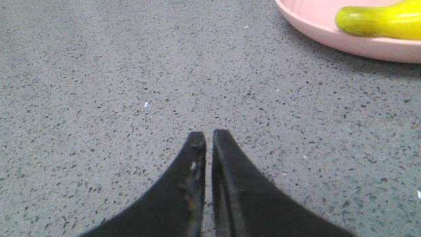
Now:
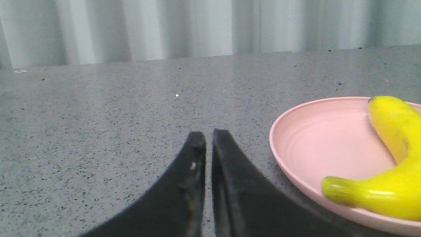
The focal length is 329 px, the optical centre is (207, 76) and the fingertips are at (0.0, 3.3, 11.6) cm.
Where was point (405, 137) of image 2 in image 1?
out of view
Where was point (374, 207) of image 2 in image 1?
[400, 32]
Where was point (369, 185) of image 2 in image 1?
[393, 10]
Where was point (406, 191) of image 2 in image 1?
out of view
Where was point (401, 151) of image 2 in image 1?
out of view
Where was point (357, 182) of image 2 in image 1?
[378, 8]
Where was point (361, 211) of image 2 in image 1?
[383, 40]
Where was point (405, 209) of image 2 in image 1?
out of view
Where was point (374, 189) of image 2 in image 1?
[400, 13]
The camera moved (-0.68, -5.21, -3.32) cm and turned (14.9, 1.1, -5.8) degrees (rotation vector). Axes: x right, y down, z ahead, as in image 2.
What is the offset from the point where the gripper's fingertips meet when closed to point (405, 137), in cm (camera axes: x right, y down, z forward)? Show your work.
In image 1: out of view, so can't triangulate
Depth ~ 29.2 cm
Right of the camera ~ 17.3 cm
Down from the camera ~ 5.4 cm
Offset = (right, down, depth) - fingertips = (17.3, 5.4, 29.2) - (0.0, 3.3, 11.6) = (17.3, 2.1, 17.6) cm
Would the fingertips close on that exact spot? no
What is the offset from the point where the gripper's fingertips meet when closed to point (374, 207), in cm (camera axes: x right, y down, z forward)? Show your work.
In image 1: (400, 32)
Lens distortion: small
With the camera's turn undone = (400, 32) rotated by (-14.9, -1.1, 5.8) degrees = (392, 137)
Parallax in y = 137 - 207 = -70 px
Pixels from centre = 137 - 76 = 61 px
Depth = (focal length * move down - pixels from centre * move ahead) / parallax = (329 * (-5.21) - 61 * (-3.32)) / (-70) = (-1714.09 - (-202.52)) / (-70) = -1511.57 / (-70) = 21.6 cm
Right of the camera ~ 10.8 cm
Down from the camera ~ 8.5 cm
Offset = (right, down, depth) - fingertips = (10.8, 8.5, 21.6) - (0.0, 3.3, 11.6) = (10.8, 5.2, 10.0) cm
Would the fingertips close on that exact spot? no
